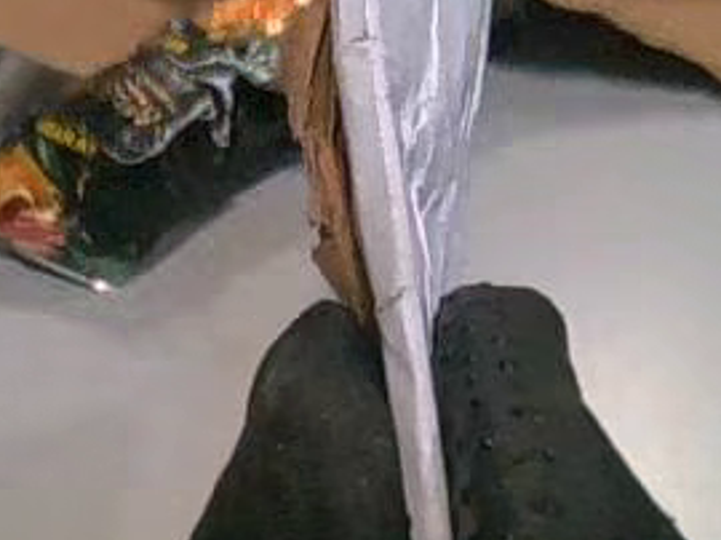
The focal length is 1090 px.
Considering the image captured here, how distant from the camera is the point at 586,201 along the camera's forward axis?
202 millimetres

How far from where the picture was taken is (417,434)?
0.238 ft

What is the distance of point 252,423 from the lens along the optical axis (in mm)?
76

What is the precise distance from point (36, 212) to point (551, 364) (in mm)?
157

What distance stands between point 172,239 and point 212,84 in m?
0.03

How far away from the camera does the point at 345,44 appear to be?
9.8 cm

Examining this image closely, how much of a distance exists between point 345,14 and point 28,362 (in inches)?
4.58

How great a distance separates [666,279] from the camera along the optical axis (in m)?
0.18

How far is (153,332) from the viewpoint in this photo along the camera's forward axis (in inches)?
7.57

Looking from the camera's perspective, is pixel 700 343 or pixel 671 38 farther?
pixel 671 38

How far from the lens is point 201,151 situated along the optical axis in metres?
0.22

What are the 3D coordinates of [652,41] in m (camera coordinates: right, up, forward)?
(0.060, 0.047, 0.226)

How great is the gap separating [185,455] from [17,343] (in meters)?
0.05

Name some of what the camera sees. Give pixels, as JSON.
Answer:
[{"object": "silver wrapper", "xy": [399, 92]}]

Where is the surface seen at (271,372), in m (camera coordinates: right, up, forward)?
(-0.007, -0.008, 0.081)

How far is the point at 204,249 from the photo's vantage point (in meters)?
0.21

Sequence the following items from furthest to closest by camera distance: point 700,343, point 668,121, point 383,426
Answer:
point 668,121
point 700,343
point 383,426
